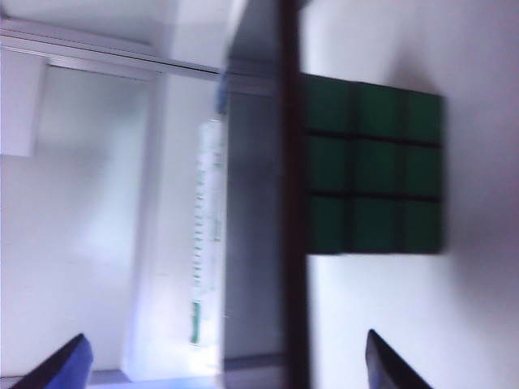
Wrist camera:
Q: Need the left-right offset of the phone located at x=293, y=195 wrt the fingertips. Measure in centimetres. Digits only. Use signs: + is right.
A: +1.6
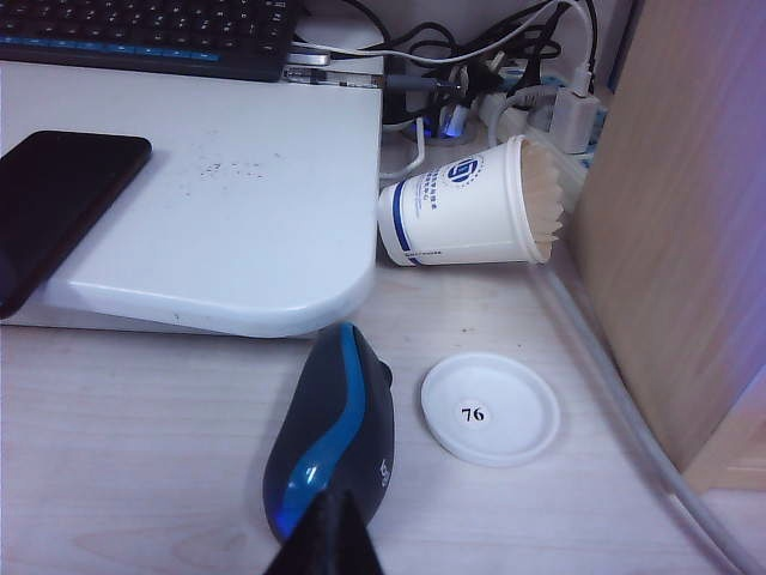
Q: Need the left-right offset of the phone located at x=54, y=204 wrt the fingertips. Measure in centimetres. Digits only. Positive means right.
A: -16.5
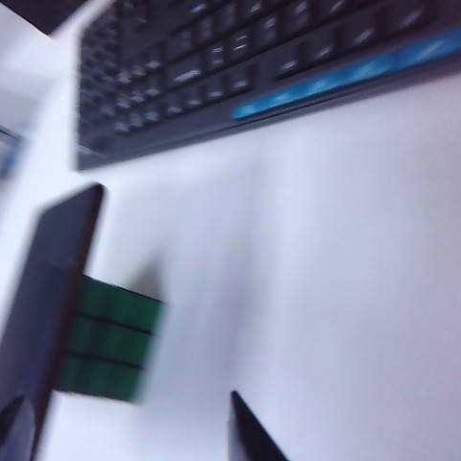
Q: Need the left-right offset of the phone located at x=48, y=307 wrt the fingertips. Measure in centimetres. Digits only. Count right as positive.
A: -5.5
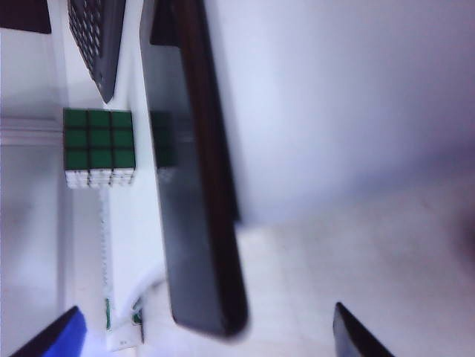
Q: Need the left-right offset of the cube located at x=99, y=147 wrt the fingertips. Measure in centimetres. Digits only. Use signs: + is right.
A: -12.1
